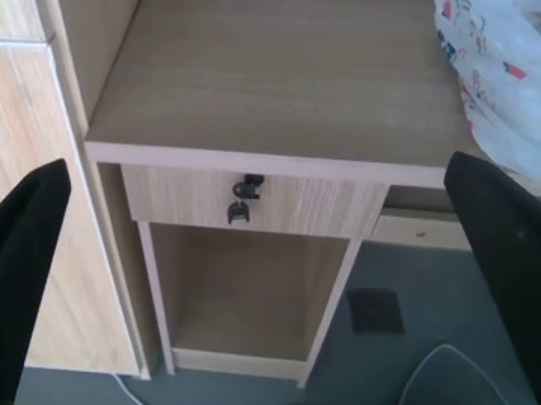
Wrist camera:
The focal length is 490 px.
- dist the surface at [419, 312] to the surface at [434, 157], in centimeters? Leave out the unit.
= 78.6
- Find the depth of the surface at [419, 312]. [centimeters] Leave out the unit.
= 121.6
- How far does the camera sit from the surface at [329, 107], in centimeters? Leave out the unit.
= 55.0
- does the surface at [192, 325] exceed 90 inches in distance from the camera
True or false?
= False.
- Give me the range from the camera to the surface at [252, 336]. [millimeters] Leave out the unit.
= 1014
